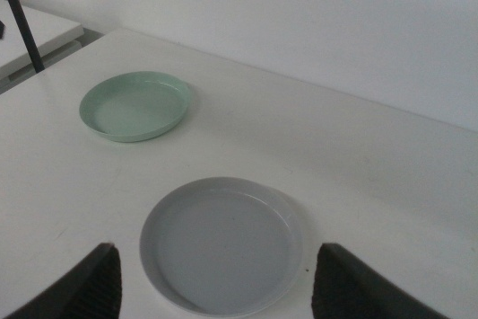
Operator: Tell me which way, left or right, the TCP should go for the grey bowl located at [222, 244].
Robot: I'm going with right.
Operator: How far must I push the gripper forward so the fingertips line up with the grey bowl?
Robot: 31.0 centimeters more.
